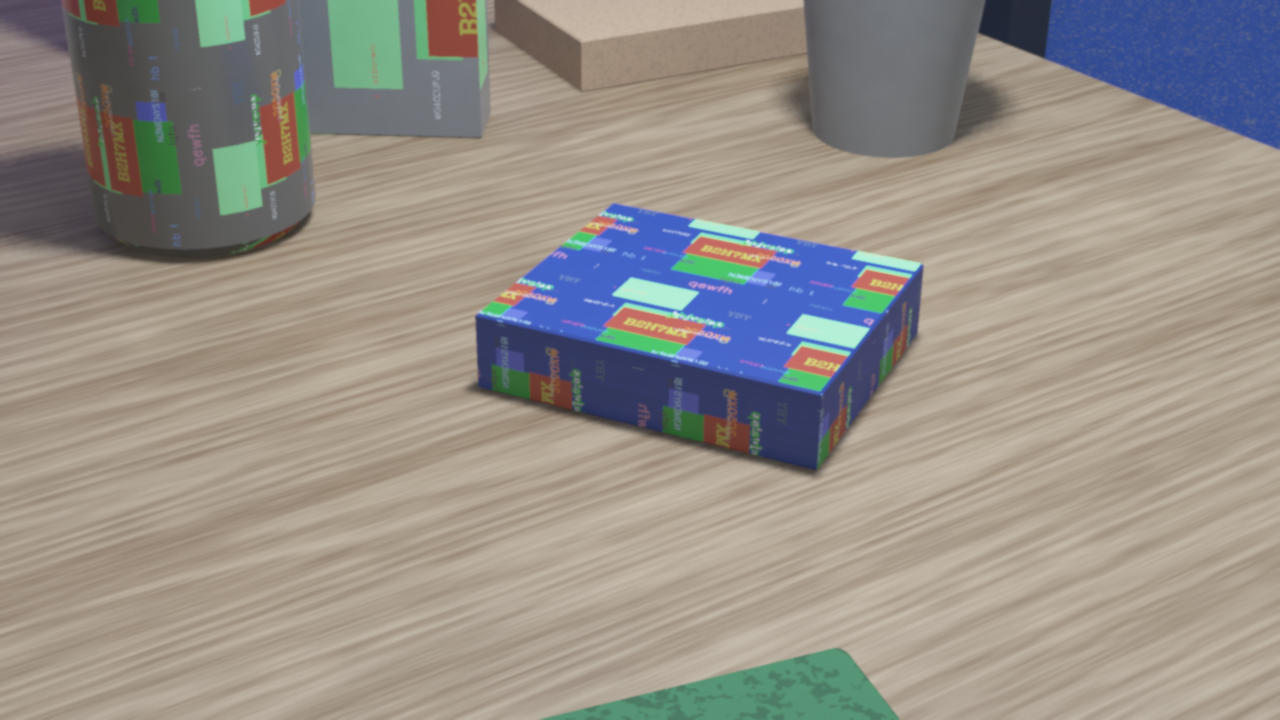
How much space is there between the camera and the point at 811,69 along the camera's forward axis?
2.371ft

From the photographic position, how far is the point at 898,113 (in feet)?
2.315

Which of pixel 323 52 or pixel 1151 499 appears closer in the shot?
pixel 1151 499

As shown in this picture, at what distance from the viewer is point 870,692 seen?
1.257 ft

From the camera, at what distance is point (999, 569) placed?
0.467 meters

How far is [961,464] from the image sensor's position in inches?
20.18

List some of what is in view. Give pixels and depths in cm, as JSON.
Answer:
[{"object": "box", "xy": [703, 332], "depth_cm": 52.8}]

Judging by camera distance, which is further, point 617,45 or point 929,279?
point 617,45

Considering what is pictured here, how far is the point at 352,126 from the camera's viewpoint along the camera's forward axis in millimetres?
733

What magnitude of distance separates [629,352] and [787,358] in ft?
0.150

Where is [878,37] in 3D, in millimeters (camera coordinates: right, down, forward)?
(92, -124, 688)

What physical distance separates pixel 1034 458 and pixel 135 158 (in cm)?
31.6

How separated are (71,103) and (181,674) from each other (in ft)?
1.343

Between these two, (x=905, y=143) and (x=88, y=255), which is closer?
(x=88, y=255)

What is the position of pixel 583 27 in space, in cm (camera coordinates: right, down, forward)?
(-2.5, -14.6, 78.6)

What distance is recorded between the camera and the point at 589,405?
0.534 meters

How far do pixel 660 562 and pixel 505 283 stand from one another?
17.4 centimetres

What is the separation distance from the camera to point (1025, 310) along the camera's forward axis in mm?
599
